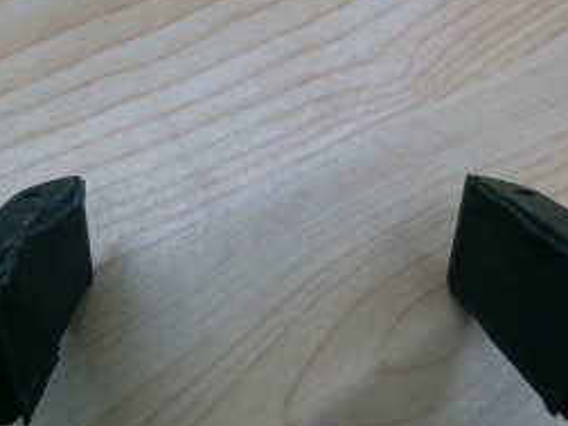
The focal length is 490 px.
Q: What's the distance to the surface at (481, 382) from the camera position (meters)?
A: Maybe 0.099 meters.
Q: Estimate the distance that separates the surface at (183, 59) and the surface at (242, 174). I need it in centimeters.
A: About 3.8 centimeters.
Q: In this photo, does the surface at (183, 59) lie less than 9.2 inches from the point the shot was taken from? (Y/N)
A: Y
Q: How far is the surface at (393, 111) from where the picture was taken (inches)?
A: I'd estimate 4.9 inches.
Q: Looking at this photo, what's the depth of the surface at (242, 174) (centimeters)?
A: I'd estimate 11.4 centimeters.
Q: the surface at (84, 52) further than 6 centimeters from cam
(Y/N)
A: Y
